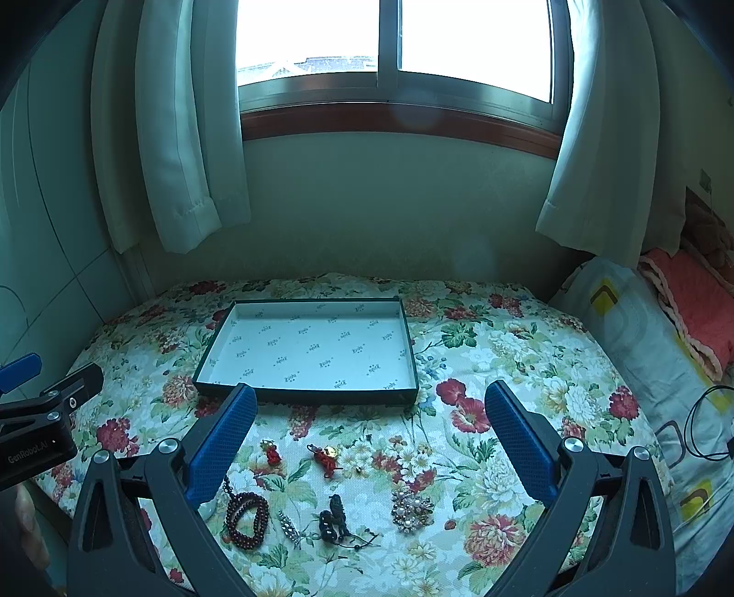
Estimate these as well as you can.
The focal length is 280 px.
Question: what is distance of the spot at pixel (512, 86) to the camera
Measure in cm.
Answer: The camera is 52.6 cm from the spot at pixel (512, 86).

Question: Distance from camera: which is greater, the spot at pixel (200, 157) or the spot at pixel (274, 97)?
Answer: Looks like the spot at pixel (274, 97).

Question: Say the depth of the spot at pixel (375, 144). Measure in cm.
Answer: Looks like 55.7 cm.

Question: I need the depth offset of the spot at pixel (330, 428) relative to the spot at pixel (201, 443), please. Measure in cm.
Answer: It's 27.1 cm farther away.

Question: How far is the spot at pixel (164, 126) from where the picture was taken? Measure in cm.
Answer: About 32.4 cm from the camera.

